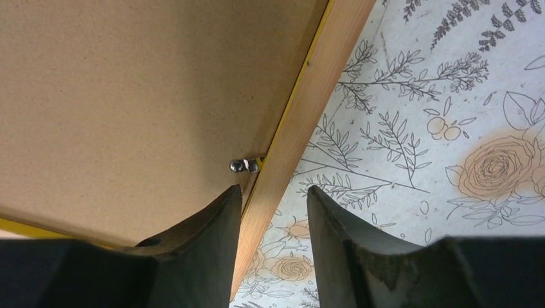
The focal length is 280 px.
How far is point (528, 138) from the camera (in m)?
0.14
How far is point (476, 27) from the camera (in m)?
0.12
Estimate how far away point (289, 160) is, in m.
0.15
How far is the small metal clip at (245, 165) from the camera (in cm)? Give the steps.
Actual size ≈ 1.8 cm
Endpoints: (229, 168), (262, 163)
Size in the image = sqrt((262 - 229)^2 + (168 - 163)^2) = 33 px
Depth = focal length * actual size / size in the image = 280 * 1.8 / 33 = 15.3 cm
